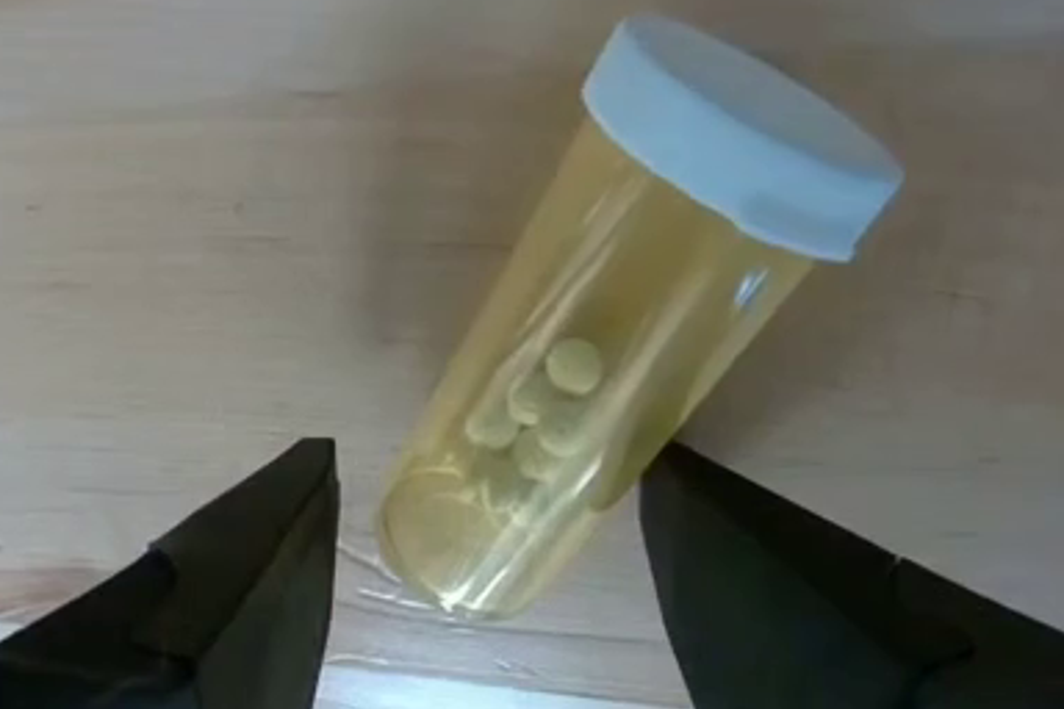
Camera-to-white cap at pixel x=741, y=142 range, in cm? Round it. It's roughly 7 cm from the lens.
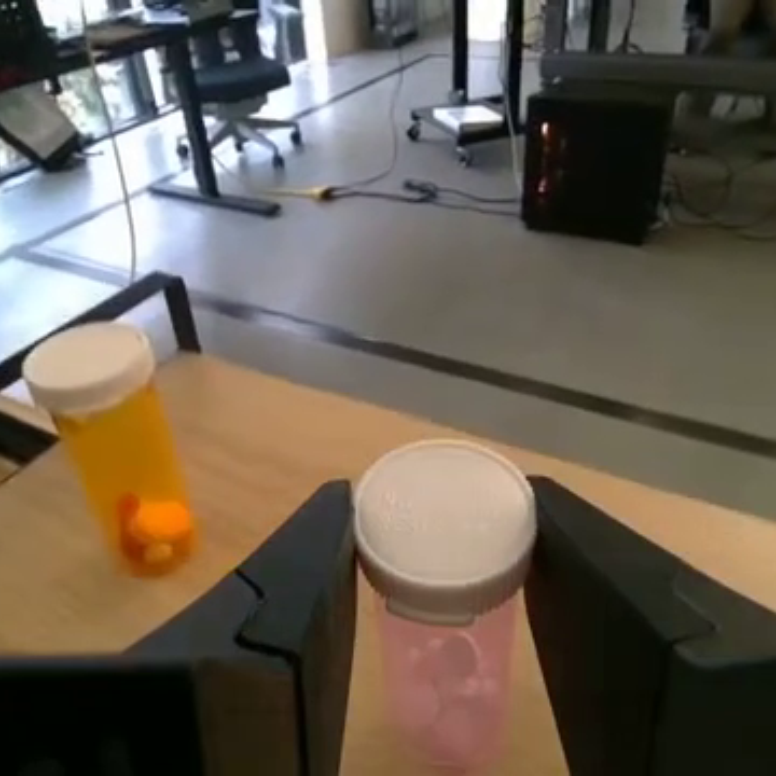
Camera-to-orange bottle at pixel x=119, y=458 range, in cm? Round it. It's roughly 16 cm from the lens.
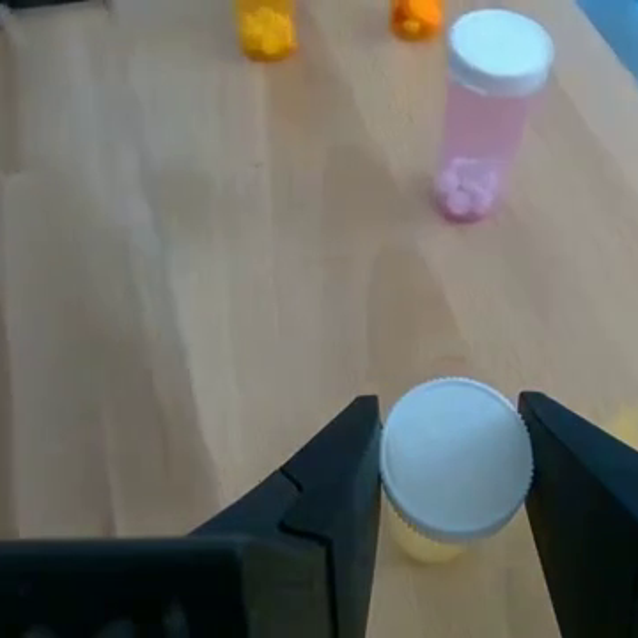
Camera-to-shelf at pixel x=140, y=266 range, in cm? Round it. It's roughly 35 cm from the lens.
